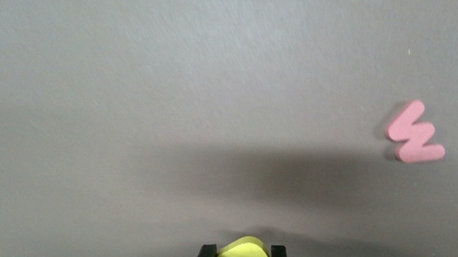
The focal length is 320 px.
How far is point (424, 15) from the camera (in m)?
0.172
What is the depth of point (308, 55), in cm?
17.7
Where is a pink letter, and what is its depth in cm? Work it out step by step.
Position in the image: (415, 133)
Edge pixels: (400, 109), (424, 161)
Size in the image = √((424 - 400)² + (161 - 109)²) = 57 px
Actual size ≈ 3.3 cm
Distance = focal length · actual size / size in the image = 320 · 3.3 / 57 = 18.5 cm
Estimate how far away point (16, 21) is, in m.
0.182
